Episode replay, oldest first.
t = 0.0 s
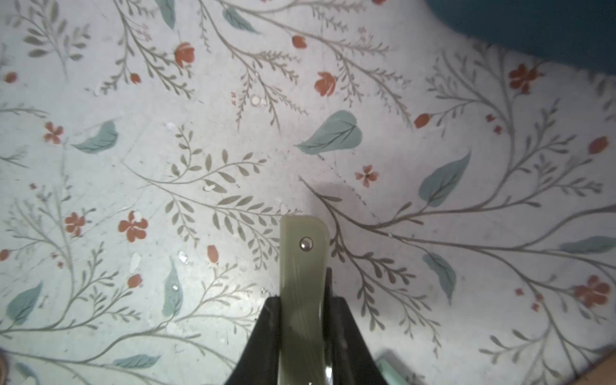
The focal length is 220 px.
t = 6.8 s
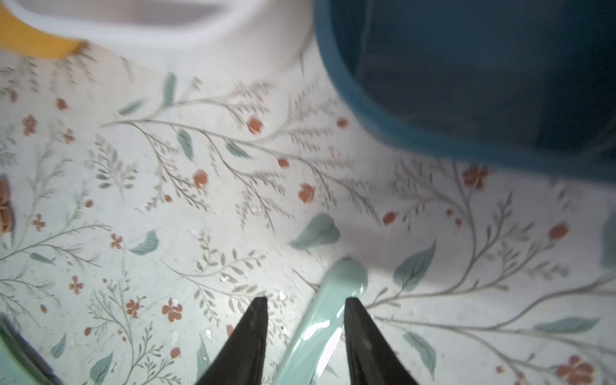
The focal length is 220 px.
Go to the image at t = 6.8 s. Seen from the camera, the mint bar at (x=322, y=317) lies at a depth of 0.137 metres.
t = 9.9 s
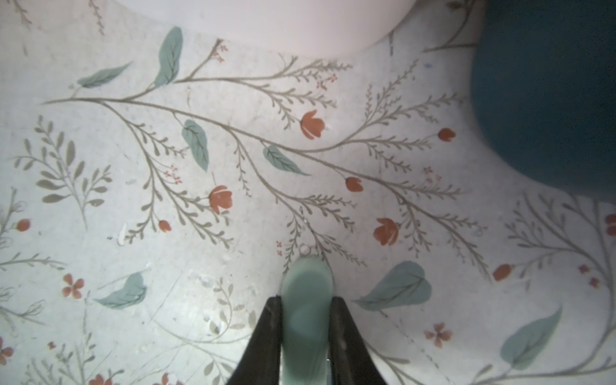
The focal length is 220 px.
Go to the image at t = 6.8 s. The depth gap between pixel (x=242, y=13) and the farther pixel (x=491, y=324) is 0.043 metres.
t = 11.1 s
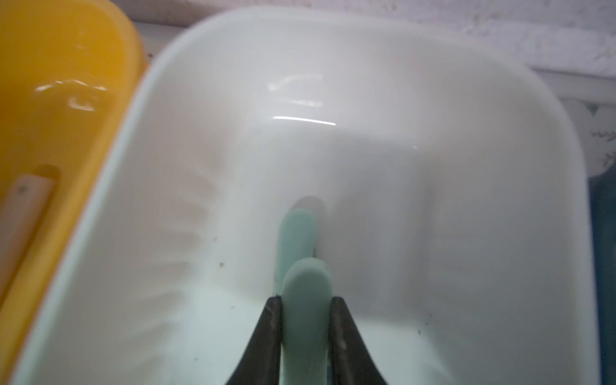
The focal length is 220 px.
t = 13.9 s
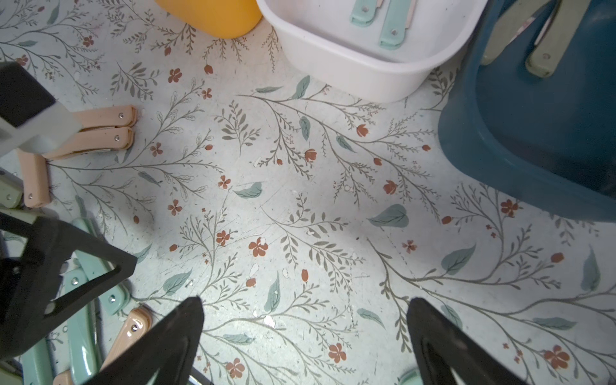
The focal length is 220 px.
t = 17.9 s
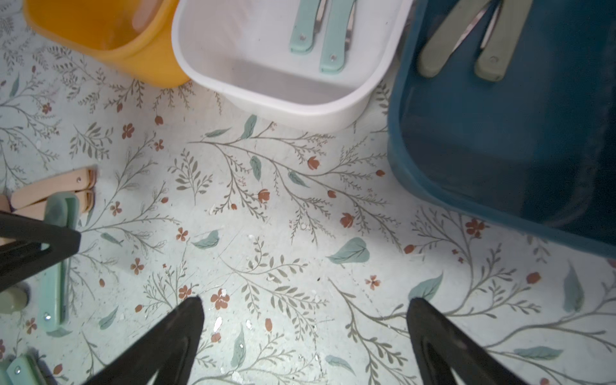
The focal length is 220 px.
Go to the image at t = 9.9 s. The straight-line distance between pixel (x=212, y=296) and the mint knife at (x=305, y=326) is 0.048 metres.
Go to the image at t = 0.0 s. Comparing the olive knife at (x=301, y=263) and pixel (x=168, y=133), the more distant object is pixel (x=168, y=133).
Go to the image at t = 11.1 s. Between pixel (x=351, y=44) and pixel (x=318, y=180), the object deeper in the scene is pixel (x=318, y=180).
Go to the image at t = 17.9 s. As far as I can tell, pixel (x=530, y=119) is 0.169 metres from the camera.
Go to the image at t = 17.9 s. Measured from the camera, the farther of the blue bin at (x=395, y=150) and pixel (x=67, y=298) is pixel (x=67, y=298).
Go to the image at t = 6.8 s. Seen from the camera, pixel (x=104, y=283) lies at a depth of 0.173 metres.
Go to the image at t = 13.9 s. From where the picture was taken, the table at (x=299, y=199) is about 0.203 metres away.
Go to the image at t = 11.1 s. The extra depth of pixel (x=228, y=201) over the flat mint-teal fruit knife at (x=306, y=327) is 0.041 metres.
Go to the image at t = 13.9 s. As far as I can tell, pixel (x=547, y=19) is 0.193 metres from the camera.
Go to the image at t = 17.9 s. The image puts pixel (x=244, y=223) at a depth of 0.200 metres.
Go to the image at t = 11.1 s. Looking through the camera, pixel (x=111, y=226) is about 0.083 metres away.
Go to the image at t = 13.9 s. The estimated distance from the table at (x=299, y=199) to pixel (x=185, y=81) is 0.177 metres.
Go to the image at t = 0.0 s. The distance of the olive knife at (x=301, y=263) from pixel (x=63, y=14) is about 0.183 metres.
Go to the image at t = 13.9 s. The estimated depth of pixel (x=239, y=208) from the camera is 0.208 metres.
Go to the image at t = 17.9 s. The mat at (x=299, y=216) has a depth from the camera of 0.192 metres.
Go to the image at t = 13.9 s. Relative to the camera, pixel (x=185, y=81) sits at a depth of 0.237 metres.
